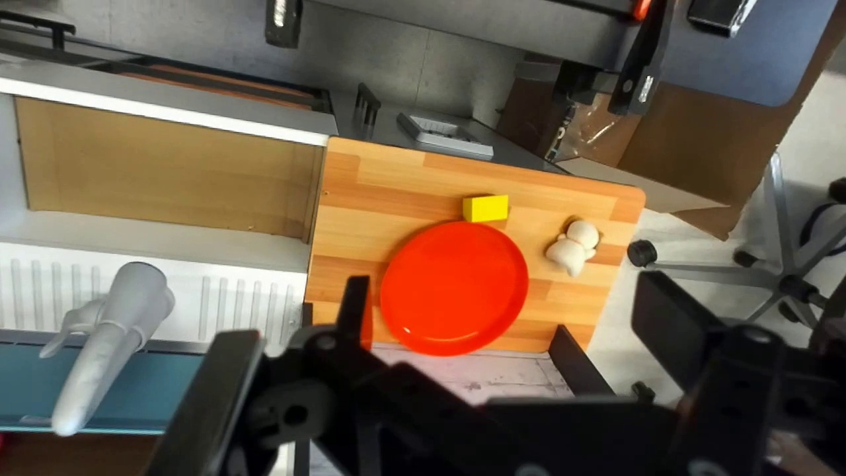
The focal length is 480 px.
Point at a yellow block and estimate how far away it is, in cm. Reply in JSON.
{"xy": [486, 209], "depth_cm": 54.7}
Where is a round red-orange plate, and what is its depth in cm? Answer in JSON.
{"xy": [453, 291], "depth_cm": 60.1}
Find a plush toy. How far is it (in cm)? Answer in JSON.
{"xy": [571, 250], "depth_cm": 59.2}
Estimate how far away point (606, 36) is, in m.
0.41
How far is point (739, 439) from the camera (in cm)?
7.7
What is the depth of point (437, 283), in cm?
59.2
